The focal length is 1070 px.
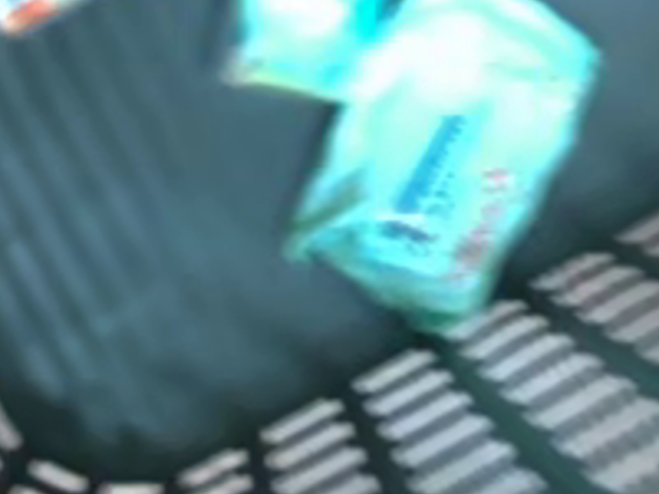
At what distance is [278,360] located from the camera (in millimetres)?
398

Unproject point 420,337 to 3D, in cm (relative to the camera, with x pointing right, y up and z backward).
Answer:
(3.4, -3.2, -39.6)

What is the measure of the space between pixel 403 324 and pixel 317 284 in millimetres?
35

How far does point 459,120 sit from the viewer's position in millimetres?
372

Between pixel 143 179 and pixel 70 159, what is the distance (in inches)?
1.04

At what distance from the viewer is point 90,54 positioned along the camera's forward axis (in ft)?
1.260

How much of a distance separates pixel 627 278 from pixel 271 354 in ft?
0.428

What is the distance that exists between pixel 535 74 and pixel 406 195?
0.064 meters

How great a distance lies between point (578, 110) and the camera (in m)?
0.400

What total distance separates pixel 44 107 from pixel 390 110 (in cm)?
12.3

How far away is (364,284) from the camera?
0.393 m

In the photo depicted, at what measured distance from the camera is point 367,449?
12.96 inches

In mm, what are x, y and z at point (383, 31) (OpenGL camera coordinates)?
(19, 76, -372)

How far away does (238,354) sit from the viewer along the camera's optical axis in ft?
1.302

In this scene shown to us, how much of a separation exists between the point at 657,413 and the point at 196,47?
0.211m

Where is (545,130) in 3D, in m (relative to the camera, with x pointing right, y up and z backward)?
(0.077, 0.042, -0.378)

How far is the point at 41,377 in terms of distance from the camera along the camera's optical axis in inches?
15.36

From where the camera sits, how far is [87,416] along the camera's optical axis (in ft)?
1.289
